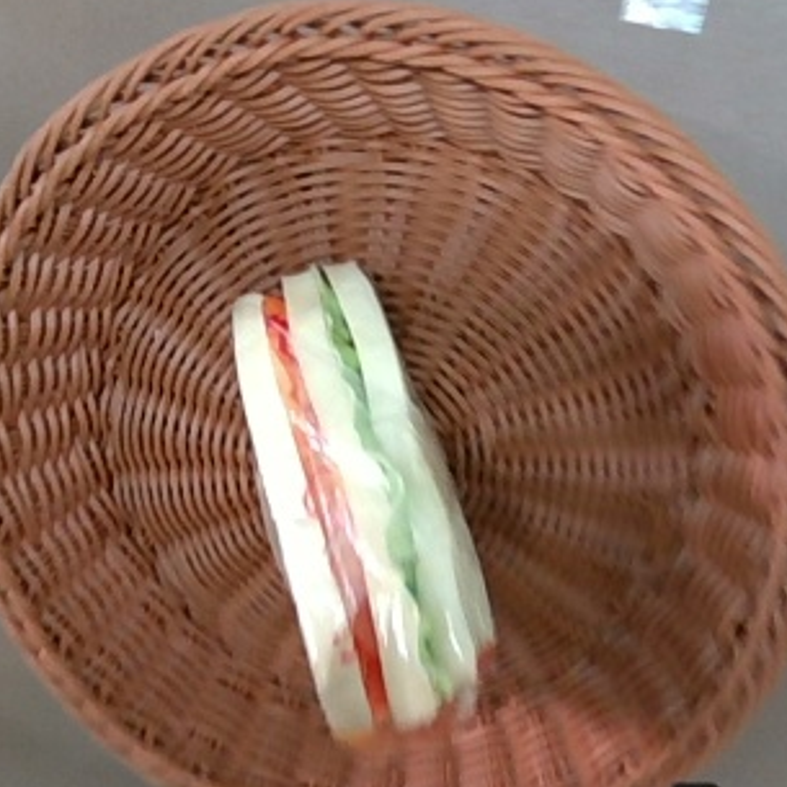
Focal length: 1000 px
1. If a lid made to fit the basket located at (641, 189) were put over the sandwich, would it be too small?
no
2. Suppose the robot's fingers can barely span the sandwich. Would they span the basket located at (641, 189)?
no
